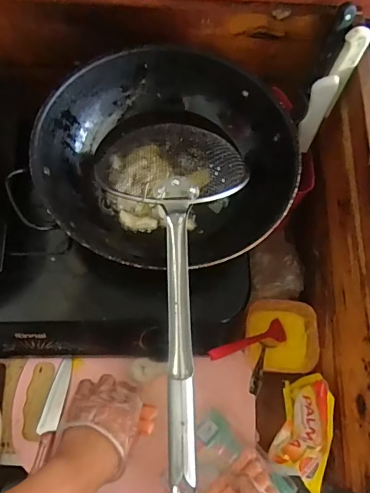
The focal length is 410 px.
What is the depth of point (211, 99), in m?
0.480
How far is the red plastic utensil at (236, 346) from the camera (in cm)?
56.4
